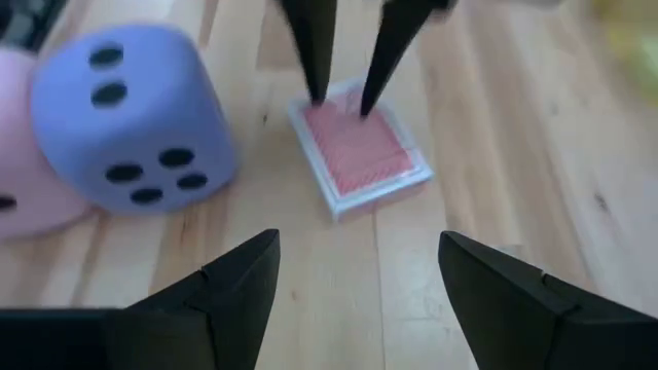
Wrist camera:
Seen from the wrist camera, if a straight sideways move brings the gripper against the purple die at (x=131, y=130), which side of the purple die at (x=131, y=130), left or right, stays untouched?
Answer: left
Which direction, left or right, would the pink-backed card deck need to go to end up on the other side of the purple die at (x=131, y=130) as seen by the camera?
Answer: left
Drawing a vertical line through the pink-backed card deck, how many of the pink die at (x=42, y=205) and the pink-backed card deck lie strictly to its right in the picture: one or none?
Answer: none
